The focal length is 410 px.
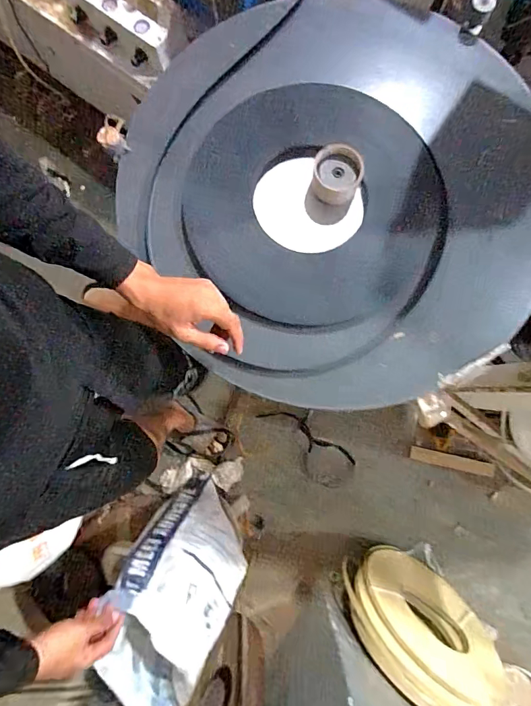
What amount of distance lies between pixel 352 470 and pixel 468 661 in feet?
1.99

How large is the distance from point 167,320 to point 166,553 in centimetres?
89.5

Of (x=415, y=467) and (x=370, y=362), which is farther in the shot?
(x=415, y=467)

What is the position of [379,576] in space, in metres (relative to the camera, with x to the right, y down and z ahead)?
(0.356, 0.694, 1.328)

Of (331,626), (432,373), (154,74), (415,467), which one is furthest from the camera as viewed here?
(415,467)

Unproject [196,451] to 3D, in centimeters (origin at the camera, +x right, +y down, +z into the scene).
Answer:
(-25.1, 35.5, 151.4)

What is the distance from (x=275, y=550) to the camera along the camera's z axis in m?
1.49

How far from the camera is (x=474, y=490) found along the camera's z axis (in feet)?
4.88

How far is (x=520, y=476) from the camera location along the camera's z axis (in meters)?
1.44

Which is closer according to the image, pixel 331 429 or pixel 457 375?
pixel 457 375

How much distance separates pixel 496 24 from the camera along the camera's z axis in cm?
83.8

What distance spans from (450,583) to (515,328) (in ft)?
3.76

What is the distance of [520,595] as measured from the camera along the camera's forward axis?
155.2 centimetres

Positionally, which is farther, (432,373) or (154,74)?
(154,74)

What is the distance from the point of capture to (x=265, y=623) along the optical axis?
1418mm

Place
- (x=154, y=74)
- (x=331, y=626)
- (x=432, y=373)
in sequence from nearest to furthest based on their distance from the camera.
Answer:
1. (x=432, y=373)
2. (x=154, y=74)
3. (x=331, y=626)

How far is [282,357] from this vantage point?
680 mm

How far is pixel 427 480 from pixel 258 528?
0.63 metres

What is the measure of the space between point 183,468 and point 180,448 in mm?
71

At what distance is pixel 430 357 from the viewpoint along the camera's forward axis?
2.195ft

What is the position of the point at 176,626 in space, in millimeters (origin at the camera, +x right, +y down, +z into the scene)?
(-220, 674, 1067)

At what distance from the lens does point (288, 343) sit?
0.68 meters

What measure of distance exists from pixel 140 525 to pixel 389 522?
869 millimetres
